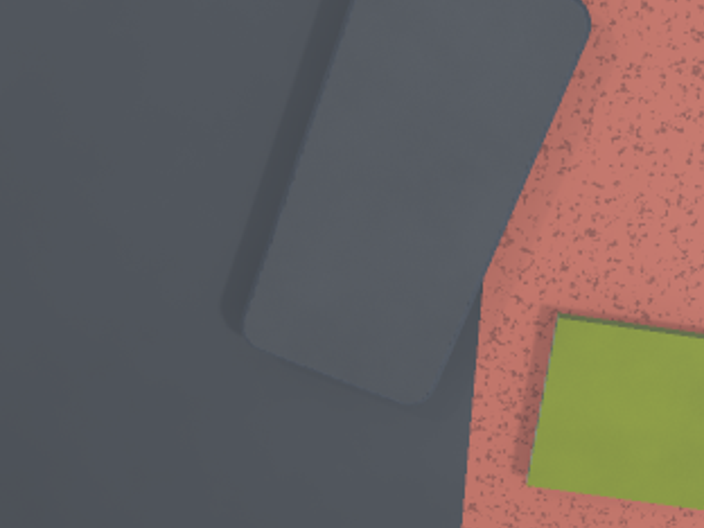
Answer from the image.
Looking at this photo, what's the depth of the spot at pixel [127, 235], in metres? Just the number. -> 0.374
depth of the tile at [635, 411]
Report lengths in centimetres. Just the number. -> 36.1
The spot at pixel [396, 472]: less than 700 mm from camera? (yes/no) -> yes
